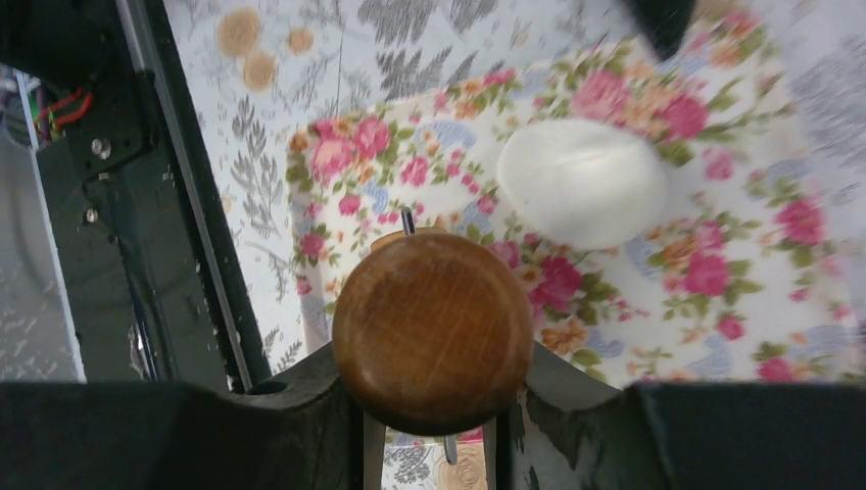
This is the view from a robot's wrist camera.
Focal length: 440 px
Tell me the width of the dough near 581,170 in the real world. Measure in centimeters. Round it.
The dough near 581,170: about 10 cm.
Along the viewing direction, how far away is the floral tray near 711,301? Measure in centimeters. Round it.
Roughly 24 cm from the viewpoint.
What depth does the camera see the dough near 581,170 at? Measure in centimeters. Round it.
About 26 cm.
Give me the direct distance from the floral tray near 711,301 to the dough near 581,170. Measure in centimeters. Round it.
It's about 10 cm.
